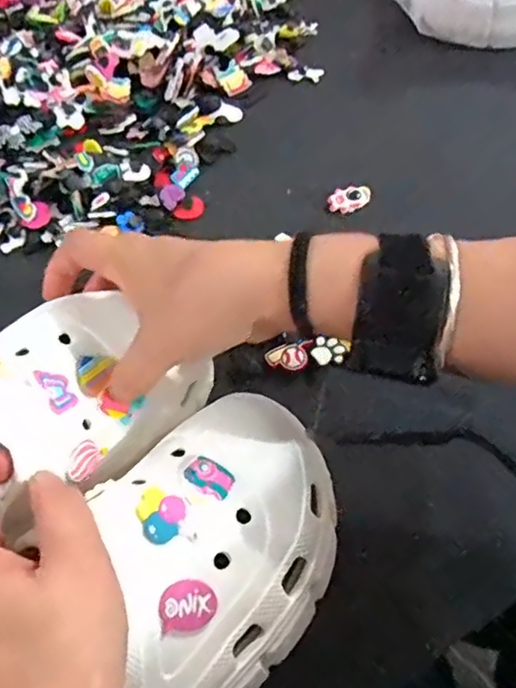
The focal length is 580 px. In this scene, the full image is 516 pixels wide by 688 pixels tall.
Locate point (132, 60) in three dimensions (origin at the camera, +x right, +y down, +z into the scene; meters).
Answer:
(-0.126, -0.286, 0.586)

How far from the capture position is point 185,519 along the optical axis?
0.262 meters

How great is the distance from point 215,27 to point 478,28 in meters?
0.259

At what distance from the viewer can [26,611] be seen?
0.658ft

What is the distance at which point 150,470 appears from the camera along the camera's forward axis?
11.03 inches

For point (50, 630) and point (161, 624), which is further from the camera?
point (161, 624)

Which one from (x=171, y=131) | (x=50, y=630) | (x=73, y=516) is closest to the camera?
(x=50, y=630)

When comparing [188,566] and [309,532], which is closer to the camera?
[188,566]

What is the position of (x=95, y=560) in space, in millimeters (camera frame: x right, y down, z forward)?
(-63, 84, 224)

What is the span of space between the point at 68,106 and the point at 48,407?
0.388 meters

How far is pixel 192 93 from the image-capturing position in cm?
56.9

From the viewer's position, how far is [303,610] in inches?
11.12

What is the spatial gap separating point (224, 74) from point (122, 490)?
454mm

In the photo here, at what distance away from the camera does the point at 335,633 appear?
0.486 m

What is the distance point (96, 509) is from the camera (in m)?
0.257

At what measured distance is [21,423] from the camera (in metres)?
0.267

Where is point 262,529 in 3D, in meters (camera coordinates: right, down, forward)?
(0.002, 0.088, 0.275)

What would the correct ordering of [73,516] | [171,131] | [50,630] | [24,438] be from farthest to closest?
[171,131] → [24,438] → [73,516] → [50,630]

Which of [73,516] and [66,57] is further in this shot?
[66,57]

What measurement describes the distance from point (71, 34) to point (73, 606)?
0.573 m

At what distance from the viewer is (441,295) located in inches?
9.60

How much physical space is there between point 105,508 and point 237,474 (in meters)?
0.063

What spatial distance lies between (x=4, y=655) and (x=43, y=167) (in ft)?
1.414
